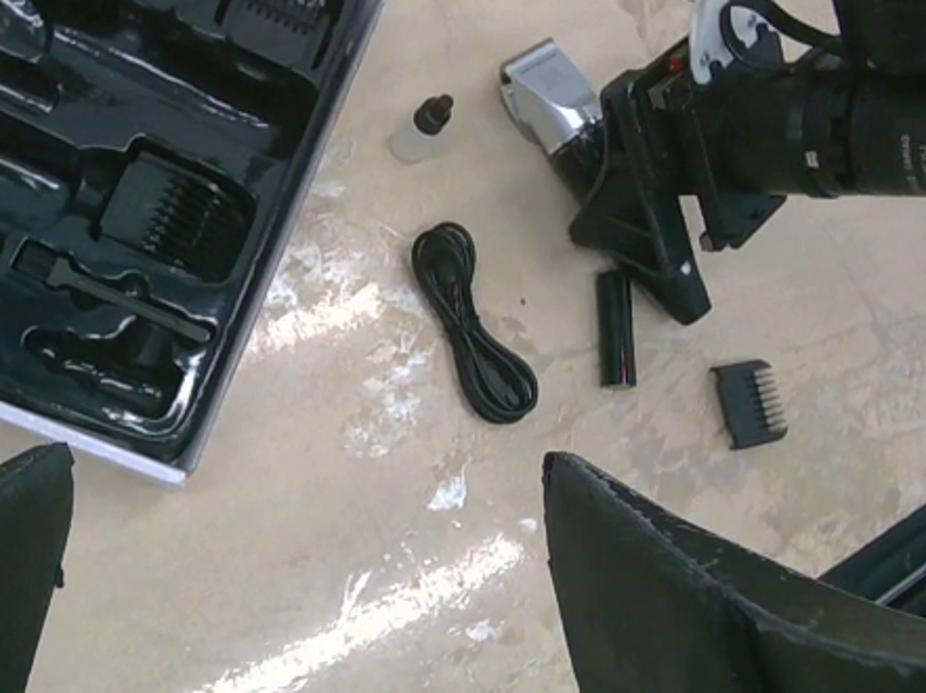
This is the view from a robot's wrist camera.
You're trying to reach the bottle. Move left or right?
Pretty sure it's right.
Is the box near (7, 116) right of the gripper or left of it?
The answer is left.
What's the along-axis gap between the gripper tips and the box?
About 0.213 meters.
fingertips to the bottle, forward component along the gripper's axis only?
0.278 meters or so.
